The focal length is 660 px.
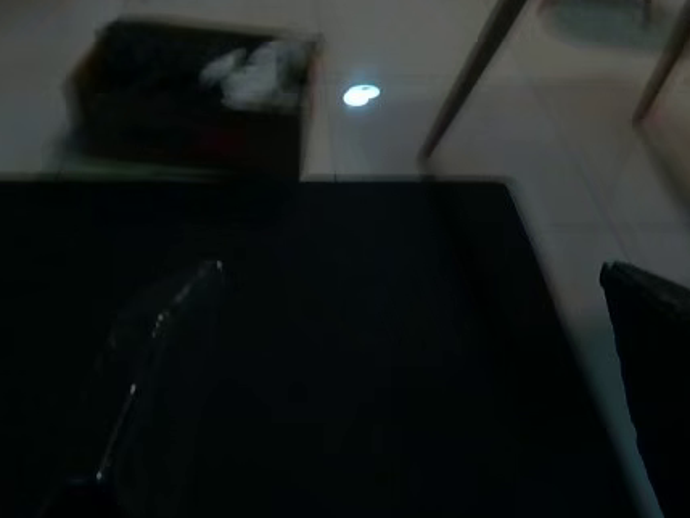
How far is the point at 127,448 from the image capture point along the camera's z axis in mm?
75

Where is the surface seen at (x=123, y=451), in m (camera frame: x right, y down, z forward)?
(-0.024, 0.021, 0.075)

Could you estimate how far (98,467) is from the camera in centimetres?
6.9

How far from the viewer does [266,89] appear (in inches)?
47.13

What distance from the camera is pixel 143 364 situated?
0.081 meters

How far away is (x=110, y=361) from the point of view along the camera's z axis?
80mm

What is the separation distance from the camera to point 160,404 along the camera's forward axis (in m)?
0.080

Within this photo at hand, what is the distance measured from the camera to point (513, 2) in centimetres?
107.4

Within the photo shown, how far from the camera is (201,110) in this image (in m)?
1.177

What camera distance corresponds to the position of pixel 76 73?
1.217 m

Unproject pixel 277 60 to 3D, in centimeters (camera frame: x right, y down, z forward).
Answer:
(-13.1, -38.6, 126.6)

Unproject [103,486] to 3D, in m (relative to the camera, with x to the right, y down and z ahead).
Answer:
(-0.025, 0.024, 0.071)

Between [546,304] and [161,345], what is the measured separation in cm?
109.9
